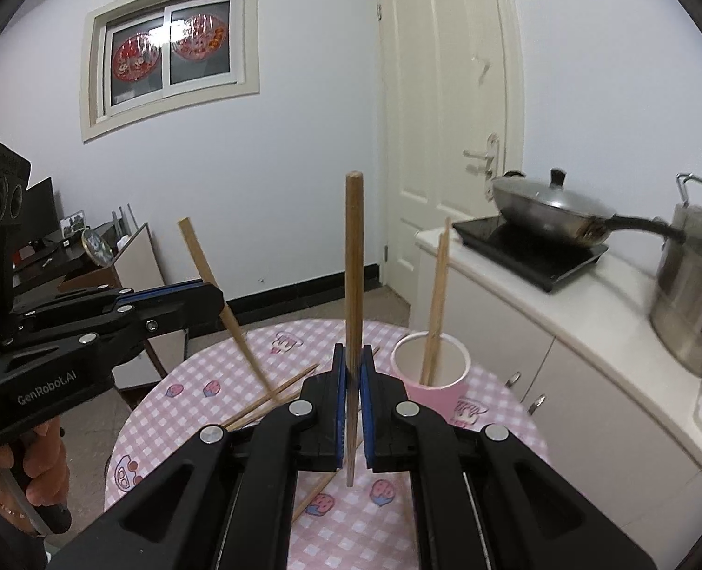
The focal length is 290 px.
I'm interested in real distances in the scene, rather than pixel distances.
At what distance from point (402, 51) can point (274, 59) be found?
0.67 m

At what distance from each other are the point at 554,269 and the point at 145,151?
1721 mm

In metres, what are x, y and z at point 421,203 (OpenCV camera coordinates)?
(0.357, -0.411, 1.379)

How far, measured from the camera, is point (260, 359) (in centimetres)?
42.4

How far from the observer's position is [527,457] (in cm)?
5.4

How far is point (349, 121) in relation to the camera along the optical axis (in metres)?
1.45

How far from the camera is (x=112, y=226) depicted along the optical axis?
104.7 centimetres

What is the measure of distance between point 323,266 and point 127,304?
5.739ft

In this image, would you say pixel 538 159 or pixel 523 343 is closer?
pixel 523 343

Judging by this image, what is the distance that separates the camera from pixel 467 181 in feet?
3.45

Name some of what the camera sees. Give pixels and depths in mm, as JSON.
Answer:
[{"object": "pink paper cup", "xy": [438, 390], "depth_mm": 237}]

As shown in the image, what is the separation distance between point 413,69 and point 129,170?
5.046 ft

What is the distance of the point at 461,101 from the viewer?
0.91 m

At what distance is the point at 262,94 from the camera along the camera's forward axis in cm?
121.0

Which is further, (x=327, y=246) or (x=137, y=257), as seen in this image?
(x=327, y=246)

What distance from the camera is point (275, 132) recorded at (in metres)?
1.34

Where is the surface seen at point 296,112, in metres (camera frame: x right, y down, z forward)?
(-0.293, -0.926, 1.329)

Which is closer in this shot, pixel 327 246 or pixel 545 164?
pixel 545 164
